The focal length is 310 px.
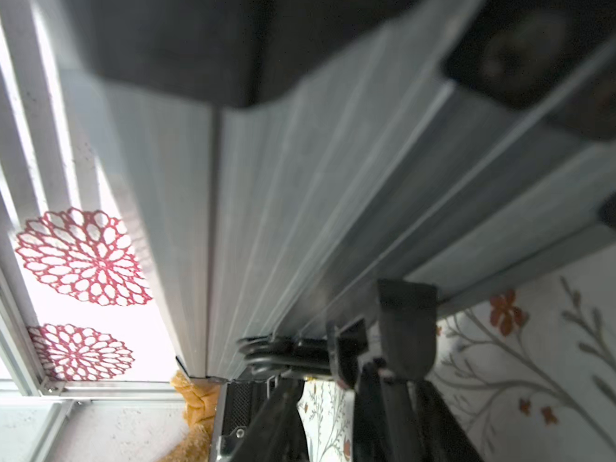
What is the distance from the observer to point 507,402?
8.0 centimetres

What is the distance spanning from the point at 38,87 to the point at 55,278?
30.4cm

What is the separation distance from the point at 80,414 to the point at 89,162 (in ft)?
1.91

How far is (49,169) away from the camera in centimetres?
44.4

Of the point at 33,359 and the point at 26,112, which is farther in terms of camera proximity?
the point at 33,359

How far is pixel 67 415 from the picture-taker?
73.6 centimetres

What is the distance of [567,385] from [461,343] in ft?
0.12

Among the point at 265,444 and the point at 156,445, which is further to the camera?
the point at 156,445

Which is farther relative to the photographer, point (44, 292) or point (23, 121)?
point (44, 292)

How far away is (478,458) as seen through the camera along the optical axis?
63mm

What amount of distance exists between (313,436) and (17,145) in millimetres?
459

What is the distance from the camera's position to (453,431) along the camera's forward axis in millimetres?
71

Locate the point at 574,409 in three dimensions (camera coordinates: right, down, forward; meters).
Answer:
(0.060, 0.038, 0.063)

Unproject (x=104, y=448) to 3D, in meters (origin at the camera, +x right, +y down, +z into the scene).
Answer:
(-0.410, 0.418, 0.724)

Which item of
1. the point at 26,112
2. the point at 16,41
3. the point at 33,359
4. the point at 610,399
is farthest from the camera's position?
the point at 33,359

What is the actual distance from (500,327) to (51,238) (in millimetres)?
604

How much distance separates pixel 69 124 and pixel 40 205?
0.14 meters

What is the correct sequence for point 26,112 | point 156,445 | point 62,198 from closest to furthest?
1. point 26,112
2. point 62,198
3. point 156,445

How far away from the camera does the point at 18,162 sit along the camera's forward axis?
43.7 centimetres

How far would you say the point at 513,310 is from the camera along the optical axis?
0.270 ft

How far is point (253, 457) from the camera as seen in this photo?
71 mm

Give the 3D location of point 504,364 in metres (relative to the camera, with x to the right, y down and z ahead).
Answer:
(0.057, 0.036, 0.083)

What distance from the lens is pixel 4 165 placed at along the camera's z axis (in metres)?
0.44
